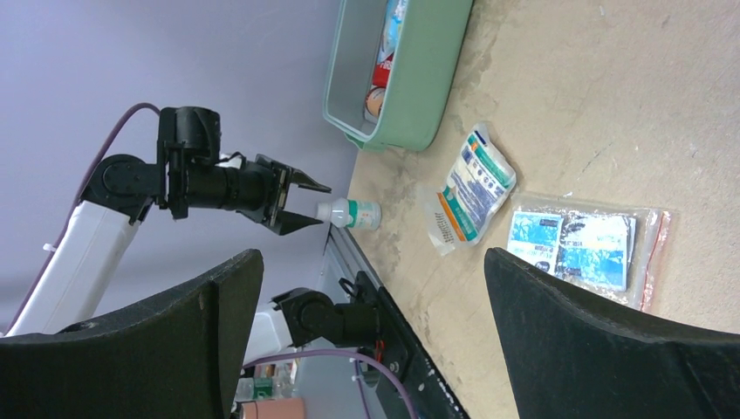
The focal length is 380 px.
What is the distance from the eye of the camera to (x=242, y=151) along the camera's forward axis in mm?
683

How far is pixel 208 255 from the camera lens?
0.744m

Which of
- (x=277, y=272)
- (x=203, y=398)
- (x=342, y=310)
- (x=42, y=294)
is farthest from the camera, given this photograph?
(x=277, y=272)

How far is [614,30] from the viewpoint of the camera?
27.3cm

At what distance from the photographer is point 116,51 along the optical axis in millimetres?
560

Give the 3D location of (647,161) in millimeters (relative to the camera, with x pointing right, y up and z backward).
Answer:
(177, 35, -245)

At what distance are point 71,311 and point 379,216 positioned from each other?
39.9 cm

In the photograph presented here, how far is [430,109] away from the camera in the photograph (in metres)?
0.452

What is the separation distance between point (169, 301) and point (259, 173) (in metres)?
0.445

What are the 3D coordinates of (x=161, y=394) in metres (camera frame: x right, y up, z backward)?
(-0.046, -0.038, -0.079)

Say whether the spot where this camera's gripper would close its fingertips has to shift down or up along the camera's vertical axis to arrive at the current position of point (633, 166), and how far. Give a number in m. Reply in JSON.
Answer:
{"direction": "up", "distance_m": 0.049}

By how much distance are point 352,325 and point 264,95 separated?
0.417m

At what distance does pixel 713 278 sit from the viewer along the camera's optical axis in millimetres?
209

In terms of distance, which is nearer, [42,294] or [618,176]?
[618,176]

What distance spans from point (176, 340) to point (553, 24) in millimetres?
364

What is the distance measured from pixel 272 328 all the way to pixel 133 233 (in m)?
0.196

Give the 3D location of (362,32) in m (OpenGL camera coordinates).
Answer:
(-0.024, 0.303, -0.624)

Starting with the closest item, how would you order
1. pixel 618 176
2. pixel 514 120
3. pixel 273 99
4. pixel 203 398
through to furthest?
pixel 203 398 < pixel 618 176 < pixel 514 120 < pixel 273 99

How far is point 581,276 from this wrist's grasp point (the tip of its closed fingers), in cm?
19.7

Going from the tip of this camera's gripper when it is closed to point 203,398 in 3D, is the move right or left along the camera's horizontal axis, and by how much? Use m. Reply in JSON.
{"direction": "left", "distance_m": 0.044}

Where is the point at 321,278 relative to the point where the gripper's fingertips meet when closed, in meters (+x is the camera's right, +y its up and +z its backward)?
(-0.121, -0.123, -0.693)

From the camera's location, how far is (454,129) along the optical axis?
1.455 ft

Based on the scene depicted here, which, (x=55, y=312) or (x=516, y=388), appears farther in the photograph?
(x=55, y=312)

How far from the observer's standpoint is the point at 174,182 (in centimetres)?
43.4

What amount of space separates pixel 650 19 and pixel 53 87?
72.7 centimetres

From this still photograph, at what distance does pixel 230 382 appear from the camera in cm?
11.6

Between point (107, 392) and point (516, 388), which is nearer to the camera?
point (107, 392)
